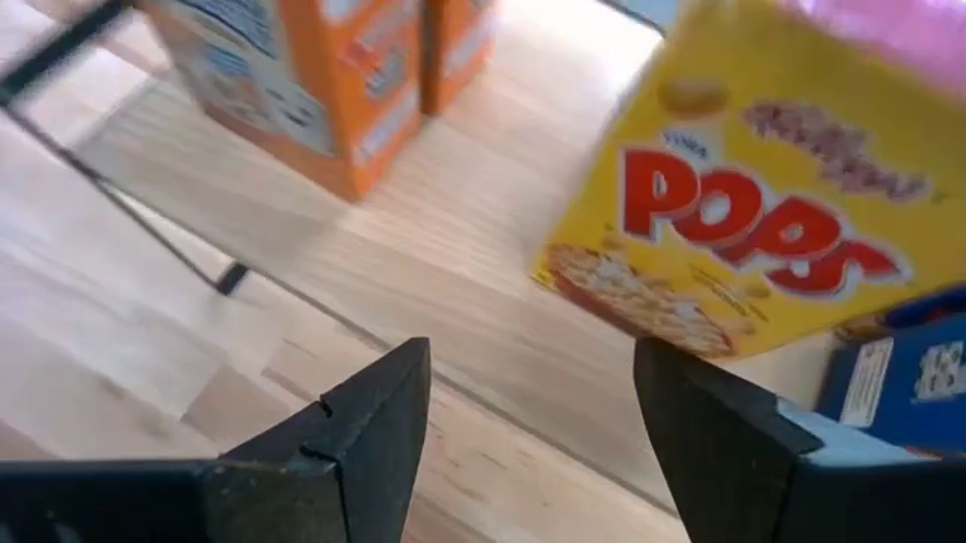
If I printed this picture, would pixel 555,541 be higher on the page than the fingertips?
no
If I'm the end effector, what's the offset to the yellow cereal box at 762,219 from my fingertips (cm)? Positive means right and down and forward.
4.4, -3.1, 0.1
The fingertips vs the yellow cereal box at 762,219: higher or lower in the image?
lower
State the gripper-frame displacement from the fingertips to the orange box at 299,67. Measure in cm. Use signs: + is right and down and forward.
-5.9, -6.1, 3.7
